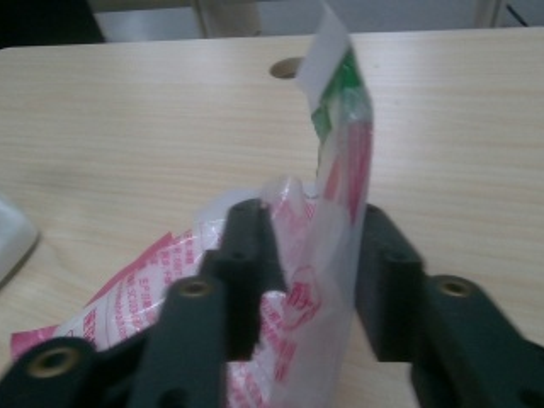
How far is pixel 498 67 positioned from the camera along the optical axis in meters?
0.321

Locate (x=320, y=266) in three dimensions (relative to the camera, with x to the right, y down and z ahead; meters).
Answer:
(0.010, 0.013, 0.080)

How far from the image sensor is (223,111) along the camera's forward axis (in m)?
0.345

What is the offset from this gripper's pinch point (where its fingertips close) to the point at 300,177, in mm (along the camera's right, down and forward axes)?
(12, -25, 152)

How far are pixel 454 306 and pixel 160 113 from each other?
35.0 centimetres

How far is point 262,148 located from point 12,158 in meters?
0.249

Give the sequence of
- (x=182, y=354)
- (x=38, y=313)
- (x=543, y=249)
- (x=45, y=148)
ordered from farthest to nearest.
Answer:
(x=45, y=148) → (x=38, y=313) → (x=543, y=249) → (x=182, y=354)

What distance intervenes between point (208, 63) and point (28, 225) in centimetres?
26.6

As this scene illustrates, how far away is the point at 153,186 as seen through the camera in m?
0.284

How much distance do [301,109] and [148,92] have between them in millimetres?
181

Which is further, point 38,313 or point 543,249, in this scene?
point 38,313

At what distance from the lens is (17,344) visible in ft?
0.571

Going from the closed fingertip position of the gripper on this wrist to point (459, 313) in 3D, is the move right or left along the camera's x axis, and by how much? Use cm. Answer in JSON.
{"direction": "right", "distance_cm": 2.3}

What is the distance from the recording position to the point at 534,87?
0.292m

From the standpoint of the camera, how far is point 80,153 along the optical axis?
0.337 m

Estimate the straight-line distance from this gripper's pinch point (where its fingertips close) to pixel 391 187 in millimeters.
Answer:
149

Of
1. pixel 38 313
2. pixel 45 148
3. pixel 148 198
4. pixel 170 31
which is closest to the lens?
pixel 38 313

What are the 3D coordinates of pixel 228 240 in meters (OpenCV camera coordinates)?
(-0.009, 0.008, 0.080)

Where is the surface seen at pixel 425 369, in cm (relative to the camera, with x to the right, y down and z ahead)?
(2.7, 2.9, 6.5)

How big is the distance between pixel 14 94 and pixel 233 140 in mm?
342

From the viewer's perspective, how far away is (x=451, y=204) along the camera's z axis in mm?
225

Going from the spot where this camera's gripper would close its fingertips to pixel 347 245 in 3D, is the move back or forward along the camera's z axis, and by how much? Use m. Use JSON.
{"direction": "back", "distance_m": 0.032}

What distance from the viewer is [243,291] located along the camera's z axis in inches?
2.85

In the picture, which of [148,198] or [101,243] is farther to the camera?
[148,198]

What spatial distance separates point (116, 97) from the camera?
40.5 cm

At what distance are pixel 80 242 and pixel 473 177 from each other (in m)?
0.266

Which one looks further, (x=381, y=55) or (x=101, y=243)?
(x=381, y=55)
